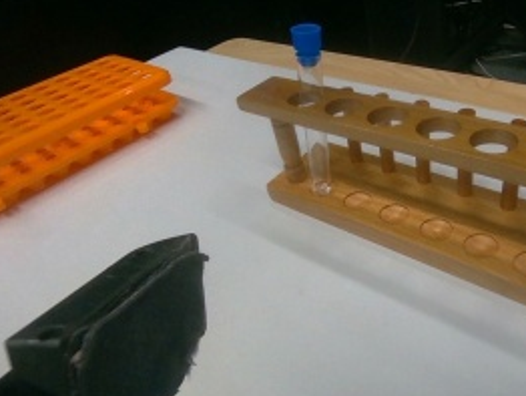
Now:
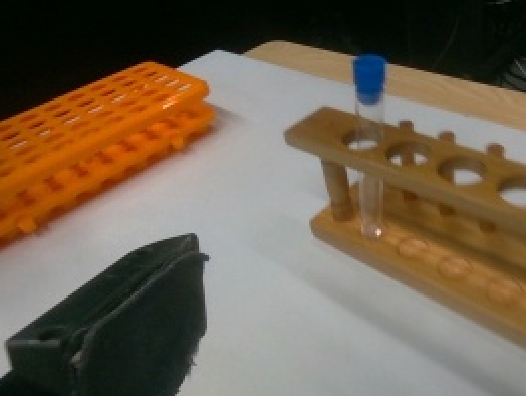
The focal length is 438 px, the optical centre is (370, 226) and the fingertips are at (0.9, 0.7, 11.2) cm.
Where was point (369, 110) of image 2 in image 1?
[309, 72]
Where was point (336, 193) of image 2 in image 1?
[288, 155]
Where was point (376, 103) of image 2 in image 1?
[314, 65]
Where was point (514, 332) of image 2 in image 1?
[445, 260]
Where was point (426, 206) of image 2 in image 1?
[371, 166]
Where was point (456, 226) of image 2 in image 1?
[397, 180]
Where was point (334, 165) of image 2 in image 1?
[283, 128]
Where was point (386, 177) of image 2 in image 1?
[325, 129]
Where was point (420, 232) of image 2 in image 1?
[365, 187]
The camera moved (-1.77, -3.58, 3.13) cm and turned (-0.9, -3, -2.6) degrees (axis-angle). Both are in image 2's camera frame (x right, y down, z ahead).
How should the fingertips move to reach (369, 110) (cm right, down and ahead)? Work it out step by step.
Match in image 1: (309, 72)
Lens distortion: small
With the camera's turn undone = (309, 72) rotated by (0.9, 3, 2.6) degrees = (339, 63)
Parallax in y = 63 - 110 = -47 px
Pixels from centre = 63 - 226 = -163 px
Depth = (focal length · move down - pixels from centre · move ahead) / parallax = (438 · (-3.58) - (-163) · 3.13) / (-47) = (-1568.04 - (-510.19)) / (-47) = -1057.85 / (-47) = 22.5 cm
Right of the camera = (x - centre x) · depth / focal length = (369 - 370) · 22.5 / 438 = -0.1 cm
Down from the camera = (y - centre y) · depth / focal length = (110 - 226) · 22.5 / 438 = -6.0 cm
Offset = (right, down, depth) - fingertips = (-0.1, -6.0, 22.5) - (0.9, 0.7, 11.2) = (-1.0, -6.7, 11.3) cm
If I closed now, would that point be between the fingertips? no
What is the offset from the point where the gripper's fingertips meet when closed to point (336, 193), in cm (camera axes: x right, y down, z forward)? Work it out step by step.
Match in image 1: (288, 155)
Lens distortion: small
With the camera's turn undone = (288, 155) rotated by (0.9, 3, 2.6) degrees = (315, 145)
Parallax in y = 145 - 193 = -48 px
Pixels from centre = 145 - 226 = -81 px
Depth = (focal length · move down - pixels from centre · move ahead) / parallax = (438 · (-3.58) - (-81) · 3.13) / (-48) = (-1568.04 - (-253.53)) / (-48) = -1314.51 / (-48) = 27.4 cm
Right of the camera = (x - centre x) · depth / focal length = (336 - 370) · 27.4 / 438 = -2.1 cm
Down from the camera = (y - centre y) · depth / focal length = (193 - 226) · 27.4 / 438 = -2.1 cm
Offset = (right, down, depth) - fingertips = (-2.1, -2.1, 27.4) - (0.9, 0.7, 11.2) = (-3.0, -2.8, 16.2) cm
If I closed now, would that point be between the fingertips? no
